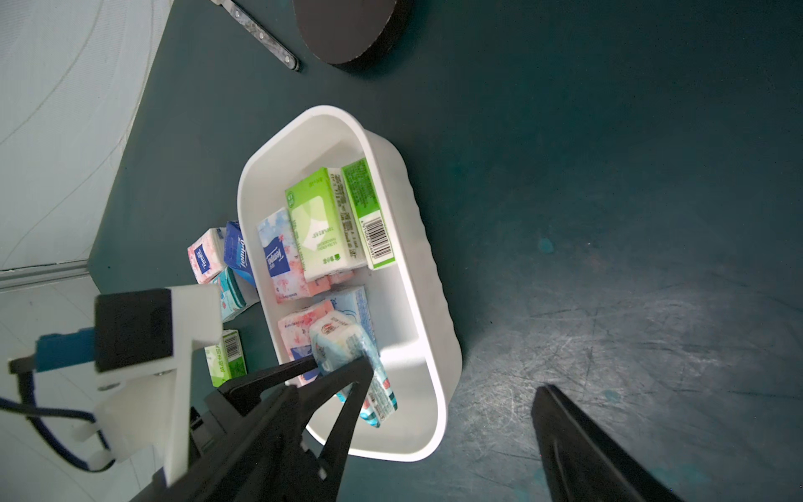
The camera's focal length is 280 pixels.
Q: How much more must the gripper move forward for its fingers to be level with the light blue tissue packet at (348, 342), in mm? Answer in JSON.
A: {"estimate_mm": 94}
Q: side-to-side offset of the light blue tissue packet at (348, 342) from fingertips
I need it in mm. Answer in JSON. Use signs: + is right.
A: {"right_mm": -48}
